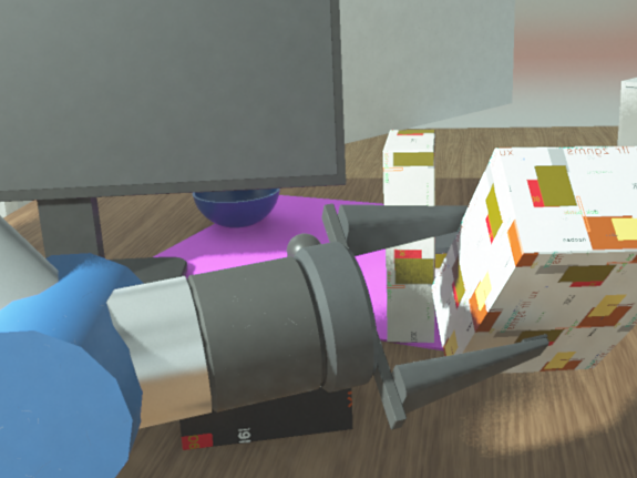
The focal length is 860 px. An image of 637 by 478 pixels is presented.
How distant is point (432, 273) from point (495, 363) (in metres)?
0.29

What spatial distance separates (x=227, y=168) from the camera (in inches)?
33.60

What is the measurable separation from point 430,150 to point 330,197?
0.53 metres

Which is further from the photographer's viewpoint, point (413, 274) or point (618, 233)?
point (413, 274)

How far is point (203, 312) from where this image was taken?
1.354 feet

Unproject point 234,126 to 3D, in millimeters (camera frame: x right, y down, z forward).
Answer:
(-82, -109, 841)

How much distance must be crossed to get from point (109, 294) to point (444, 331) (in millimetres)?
215

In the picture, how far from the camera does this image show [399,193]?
71.2cm

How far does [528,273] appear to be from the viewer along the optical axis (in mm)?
420

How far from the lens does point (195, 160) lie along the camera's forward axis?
0.85 metres

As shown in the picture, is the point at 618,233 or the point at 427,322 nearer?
the point at 618,233

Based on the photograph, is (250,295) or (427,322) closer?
(250,295)

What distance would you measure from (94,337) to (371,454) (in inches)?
10.69

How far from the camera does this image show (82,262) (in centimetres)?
44.6

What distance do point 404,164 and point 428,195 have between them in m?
0.03

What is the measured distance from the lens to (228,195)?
3.803ft

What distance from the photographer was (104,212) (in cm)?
120.6

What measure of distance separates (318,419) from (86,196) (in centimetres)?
37.9

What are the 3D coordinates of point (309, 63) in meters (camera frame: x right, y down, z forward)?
(-0.008, -0.167, 0.823)

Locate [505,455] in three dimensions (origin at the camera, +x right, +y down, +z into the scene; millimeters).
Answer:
(127, 147, 584)

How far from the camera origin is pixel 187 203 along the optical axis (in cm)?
123.0
